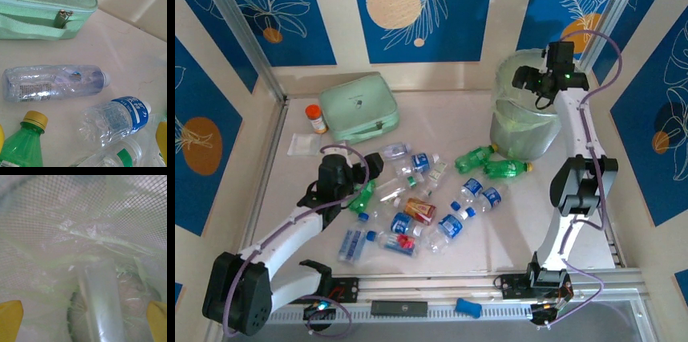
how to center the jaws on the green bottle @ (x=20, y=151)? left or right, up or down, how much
59 mm to the left and 66 mm down.
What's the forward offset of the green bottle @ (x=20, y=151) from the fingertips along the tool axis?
35 mm.
